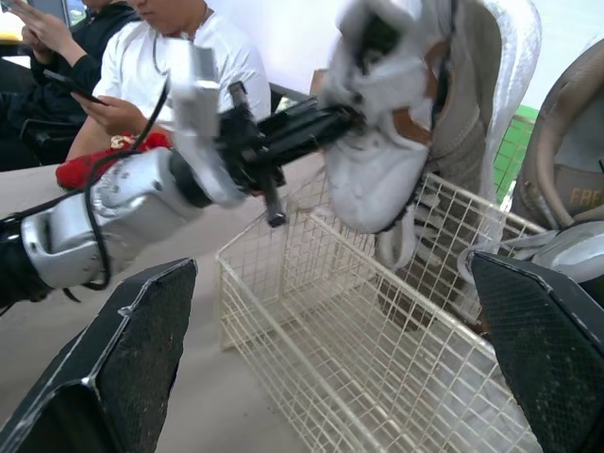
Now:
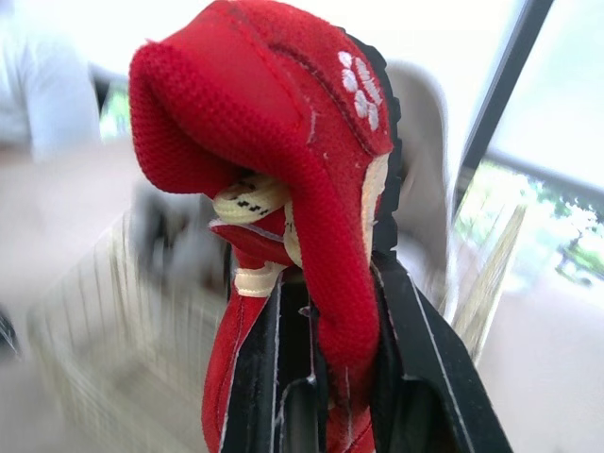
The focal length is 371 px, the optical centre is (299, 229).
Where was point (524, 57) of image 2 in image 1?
out of view
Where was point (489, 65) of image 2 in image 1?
out of view
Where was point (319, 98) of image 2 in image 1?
moved
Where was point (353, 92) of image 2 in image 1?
moved
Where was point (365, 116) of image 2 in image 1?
moved
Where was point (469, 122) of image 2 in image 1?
out of view
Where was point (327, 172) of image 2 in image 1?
moved
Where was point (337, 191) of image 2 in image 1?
moved
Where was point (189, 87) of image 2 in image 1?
moved
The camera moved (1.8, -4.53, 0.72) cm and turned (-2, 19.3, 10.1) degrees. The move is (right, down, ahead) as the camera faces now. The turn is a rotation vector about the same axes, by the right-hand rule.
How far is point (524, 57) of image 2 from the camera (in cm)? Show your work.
In image 1: out of view, so can't triangulate
Estimated depth ≈ 56.7 cm
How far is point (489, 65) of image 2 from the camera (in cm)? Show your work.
In image 1: out of view, so can't triangulate
Estimated depth ≈ 60.0 cm
